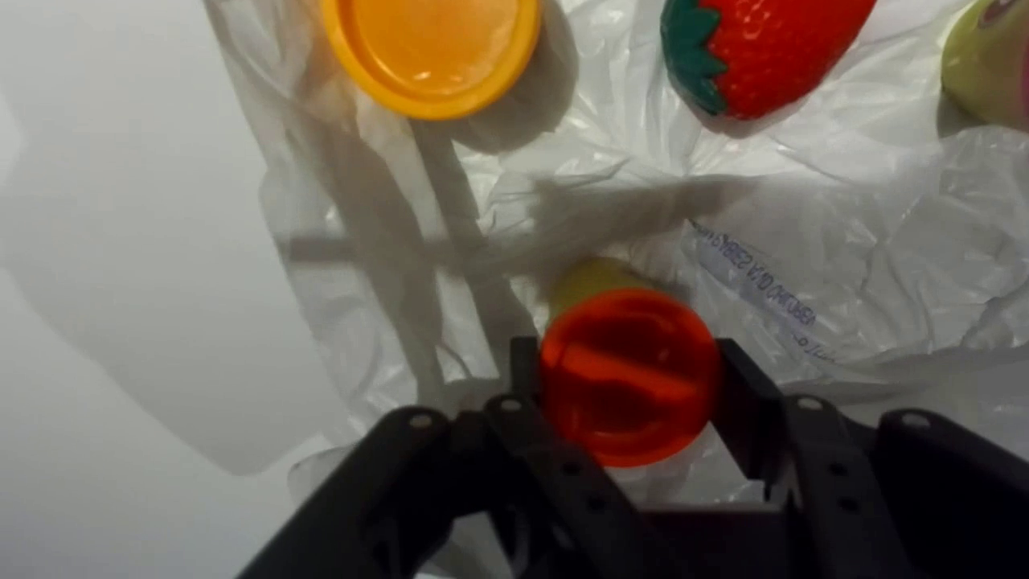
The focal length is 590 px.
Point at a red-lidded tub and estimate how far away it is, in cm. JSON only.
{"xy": [631, 403], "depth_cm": 15.4}
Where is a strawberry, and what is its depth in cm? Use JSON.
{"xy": [763, 57], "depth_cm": 13.8}
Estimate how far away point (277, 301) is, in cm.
23.6
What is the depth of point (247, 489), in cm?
27.7
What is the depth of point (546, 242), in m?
0.197
